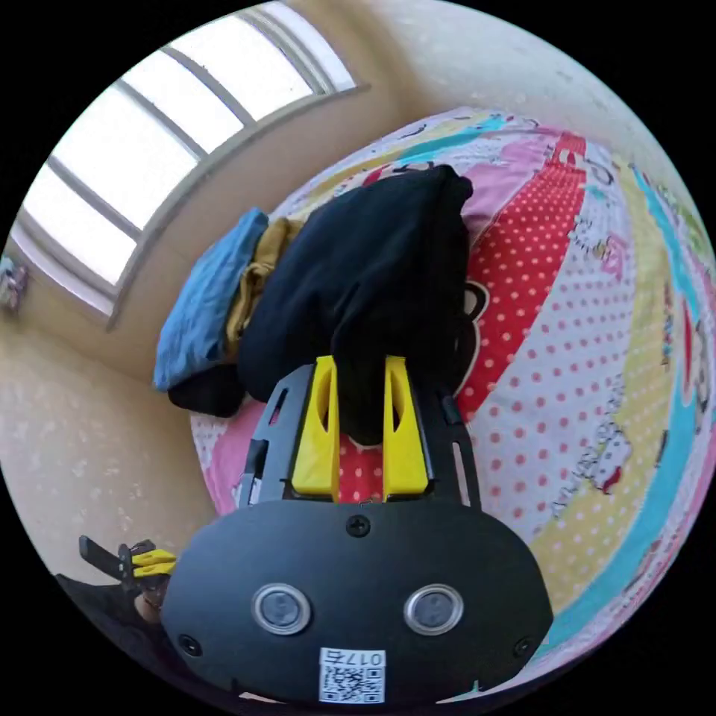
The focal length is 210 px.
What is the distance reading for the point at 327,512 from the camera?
0.05 m

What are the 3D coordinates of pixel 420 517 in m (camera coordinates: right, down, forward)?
(0.016, 0.040, 0.045)

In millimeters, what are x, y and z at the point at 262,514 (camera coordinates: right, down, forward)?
(-26, 41, 45)

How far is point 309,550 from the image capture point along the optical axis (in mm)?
38

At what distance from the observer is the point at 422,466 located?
0.211 feet

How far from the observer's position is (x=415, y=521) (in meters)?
0.04

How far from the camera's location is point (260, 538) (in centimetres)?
3.9

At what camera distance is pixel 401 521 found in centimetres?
4.4

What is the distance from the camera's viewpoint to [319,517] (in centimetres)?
4.6

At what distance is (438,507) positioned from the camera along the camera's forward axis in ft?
0.15

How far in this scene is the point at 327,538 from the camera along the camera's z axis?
4.1cm
